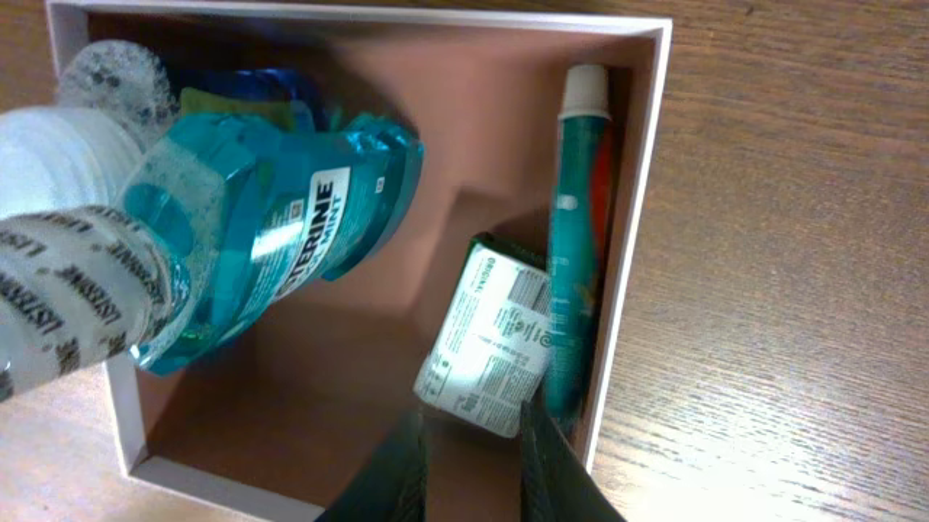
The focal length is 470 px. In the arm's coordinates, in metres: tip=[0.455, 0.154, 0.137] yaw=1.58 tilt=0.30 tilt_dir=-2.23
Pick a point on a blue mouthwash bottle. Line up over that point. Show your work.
Blue mouthwash bottle: at (276, 231)
Going straight down, the gripper lands at: (524, 276)
Offset right in the image ≈ -0.057 m
Offset up in the image ≈ 0.035 m
Image right, in the arm's axes = (cos(yaw), sin(yaw)) = (cos(1.58), sin(1.58)) = (-0.009, 1.000)
Image up, in the arm's axes = (-sin(yaw), cos(yaw)) = (-1.000, -0.009)
Move = offset right × image right + offset up × image up = -0.057 × (-0.009, 1.000) + 0.035 × (-1.000, -0.009) = (-0.034, -0.057) m
New position = tip + move = (0.455, 0.154) + (-0.034, -0.057) = (0.421, 0.097) m
Distance to move = √((-0.034)² + (-0.057)²) = 0.066 m
Lined up already (within 0.02 m)? 0.066 ≥ 0.02, so no
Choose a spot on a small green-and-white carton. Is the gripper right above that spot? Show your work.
Small green-and-white carton: at (486, 341)
Going straight down, the gripper lands at: (524, 276)
Offset right in the image ≈ -0.016 m
Offset up in the image ≈ -0.032 m
Image right, in the arm's axes = (cos(yaw), sin(yaw)) = (cos(1.58), sin(1.58)) = (-0.009, 1.000)
Image up, in the arm's axes = (-sin(yaw), cos(yaw)) = (-1.000, -0.009)
Move = offset right × image right + offset up × image up = -0.016 × (-0.009, 1.000) + (-0.032) × (-1.000, -0.009) = (0.032, -0.016) m
New position = tip + move = (0.455, 0.154) + (0.032, -0.016) = (0.487, 0.138) m
Distance to move = √(0.032² + (-0.016)²) = 0.036 m
Lined up (within 0.02 m)? 0.036 ≥ 0.02, so no
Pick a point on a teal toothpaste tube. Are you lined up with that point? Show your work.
Teal toothpaste tube: at (576, 248)
Going straight down, the gripper lands at: (524, 276)
Offset right in the image ≈ 0.021 m
Offset up in the image ≈ 0.017 m
Image right, in the arm's axes = (cos(yaw), sin(yaw)) = (cos(1.58), sin(1.58)) = (-0.009, 1.000)
Image up, in the arm's axes = (-sin(yaw), cos(yaw)) = (-1.000, -0.009)
Move = offset right × image right + offset up × image up = 0.021 × (-0.009, 1.000) + 0.017 × (-1.000, -0.009) = (-0.017, 0.021) m
New position = tip + move = (0.455, 0.154) + (-0.017, 0.021) = (0.438, 0.175) m
Distance to move = √((-0.017)² + 0.021²) = 0.027 m
Lined up (within 0.02 m)? 0.027 ≥ 0.02, so no
